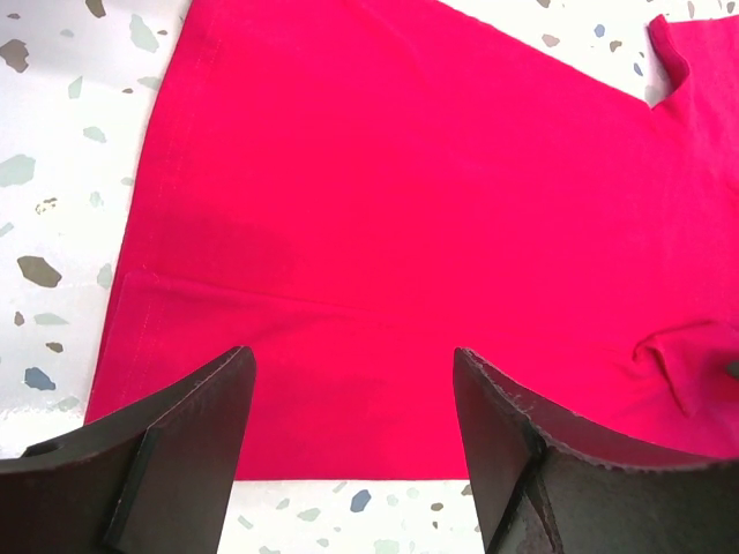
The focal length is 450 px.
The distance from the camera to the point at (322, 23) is 30.0 cm.
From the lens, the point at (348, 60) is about 30.6 cm away.
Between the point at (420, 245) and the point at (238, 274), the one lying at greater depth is the point at (420, 245).
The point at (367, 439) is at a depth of 29.8 cm.
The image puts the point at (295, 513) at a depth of 27.7 cm.
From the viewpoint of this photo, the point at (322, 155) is 29.6 cm away.
